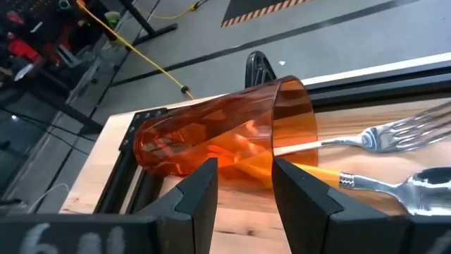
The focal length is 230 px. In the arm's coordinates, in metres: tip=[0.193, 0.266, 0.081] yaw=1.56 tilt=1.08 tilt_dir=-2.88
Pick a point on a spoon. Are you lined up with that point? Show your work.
Spoon: pixel (416, 194)
Where the gripper would land if lowered vertically: (294, 221)
Error right in the image ≈ 0.083 m
Error up in the image ≈ 0.006 m
Image right, in the arm's axes = (cos(yaw), sin(yaw)) = (cos(1.56), sin(1.56)) = (0.011, 1.000)
Image up, in the arm's axes = (-sin(yaw), cos(yaw)) = (-1.000, 0.011)
Move = error right * image right + error up * image up = 0.083 * (0.011, 1.000) + 0.006 * (-1.000, 0.011) = (-0.005, 0.083) m
Goal = tip + move = (0.193, 0.266) + (-0.005, 0.083) = (0.188, 0.349) m
Distance to move = sqrt((-0.005)^2 + 0.083^2) = 0.083 m
Lined up (within 0.02 m)? 0.083 >= 0.02, so no
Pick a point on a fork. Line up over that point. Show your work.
Fork: pixel (394, 130)
Where the gripper would land if lowered vertically: (294, 221)
Error right in the image ≈ 0.089 m
Error up in the image ≈ 0.055 m
Image right, in the arm's axes = (cos(yaw), sin(yaw)) = (cos(1.56), sin(1.56)) = (0.011, 1.000)
Image up, in the arm's axes = (-sin(yaw), cos(yaw)) = (-1.000, 0.011)
Move = error right * image right + error up * image up = 0.089 * (0.011, 1.000) + 0.055 * (-1.000, 0.011) = (-0.054, 0.090) m
Goal = tip + move = (0.193, 0.266) + (-0.054, 0.090) = (0.139, 0.356) m
Distance to move = sqrt((-0.054)^2 + 0.090^2) = 0.105 m
Lined up before the move (within 0.02 m)? 0.105 >= 0.02, so no
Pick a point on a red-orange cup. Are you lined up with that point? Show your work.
Red-orange cup: pixel (225, 137)
Where the gripper would land if lowered vertically: (294, 221)
Error right in the image ≈ -0.020 m
Error up in the image ≈ 0.036 m
Image right, in the arm's axes = (cos(yaw), sin(yaw)) = (cos(1.56), sin(1.56)) = (0.011, 1.000)
Image up, in the arm's axes = (-sin(yaw), cos(yaw)) = (-1.000, 0.011)
Move = error right * image right + error up * image up = -0.020 * (0.011, 1.000) + 0.036 * (-1.000, 0.011) = (-0.036, -0.020) m
Goal = tip + move = (0.193, 0.266) + (-0.036, -0.020) = (0.157, 0.246) m
Distance to move = sqrt((-0.036)^2 + (-0.020)^2) = 0.041 m
Lined up (within 0.02 m)? 0.041 >= 0.02, so no
